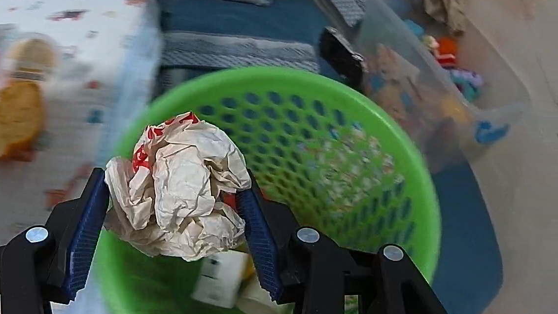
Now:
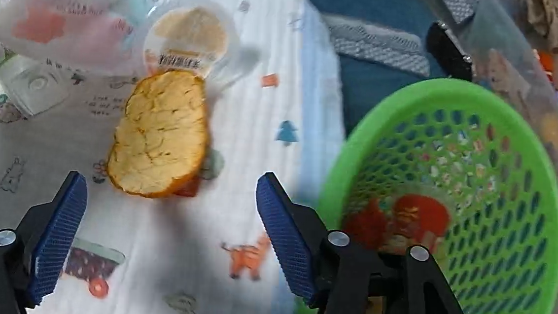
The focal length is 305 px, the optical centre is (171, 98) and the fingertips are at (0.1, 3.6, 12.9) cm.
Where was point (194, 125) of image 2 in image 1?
[34, 117]
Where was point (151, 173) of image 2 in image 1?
[5, 146]
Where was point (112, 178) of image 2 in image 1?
out of view
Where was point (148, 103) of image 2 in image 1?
[7, 104]
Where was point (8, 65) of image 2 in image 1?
out of view
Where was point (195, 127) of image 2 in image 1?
[34, 118]
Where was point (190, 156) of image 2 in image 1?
[28, 135]
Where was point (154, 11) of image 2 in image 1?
[8, 43]
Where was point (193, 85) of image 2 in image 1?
[33, 90]
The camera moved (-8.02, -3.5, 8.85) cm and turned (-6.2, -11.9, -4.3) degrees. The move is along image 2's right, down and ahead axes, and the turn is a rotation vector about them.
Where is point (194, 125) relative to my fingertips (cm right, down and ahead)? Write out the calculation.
In image 1: (34, 117)
Lens distortion: too large to triangulate
Depth by eye: about 18.3 cm
Right of the camera = (x - centre x) * depth / focal length = (194 - 171) * 18.3 / 305 = 1.4 cm
Down from the camera = (y - centre y) * depth / focal length = (125 - 98) * 18.3 / 305 = 1.6 cm
From the fingertips = (right, down, depth) - fingertips = (1.4, 1.6, 18.3) - (0.1, 3.6, 12.9) = (1.3, -2.0, 5.4) cm
Between the fingers? no
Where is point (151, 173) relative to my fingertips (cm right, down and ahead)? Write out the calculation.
In image 1: (5, 146)
Lens distortion: too large to triangulate
Depth by eye: about 15.9 cm
Right of the camera = (x - centre x) * depth / focal length = (151 - 171) * 15.9 / 305 = -1.0 cm
Down from the camera = (y - centre y) * depth / focal length = (173 - 98) * 15.9 / 305 = 3.9 cm
From the fingertips = (right, down, depth) - fingertips = (-1.0, 3.9, 15.9) - (0.1, 3.6, 12.9) = (-1.1, 0.3, 3.0) cm
Between the fingers? no
